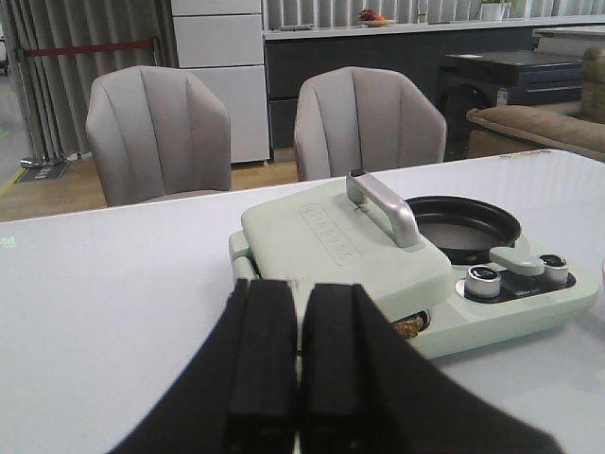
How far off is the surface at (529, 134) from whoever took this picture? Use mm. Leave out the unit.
1677
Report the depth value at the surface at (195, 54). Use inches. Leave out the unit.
123.4
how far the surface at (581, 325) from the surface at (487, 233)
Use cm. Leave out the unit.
14.8
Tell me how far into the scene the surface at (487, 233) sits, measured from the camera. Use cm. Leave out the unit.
60.5
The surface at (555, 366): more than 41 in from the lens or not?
no
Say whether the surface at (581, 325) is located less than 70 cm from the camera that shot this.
yes
